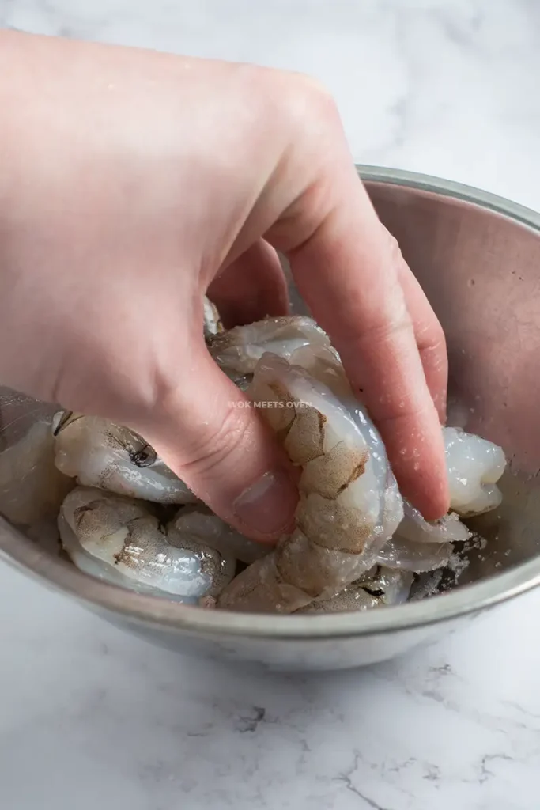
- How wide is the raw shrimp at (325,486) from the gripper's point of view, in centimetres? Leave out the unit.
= 2.3
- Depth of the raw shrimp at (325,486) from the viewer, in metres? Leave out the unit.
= 0.286
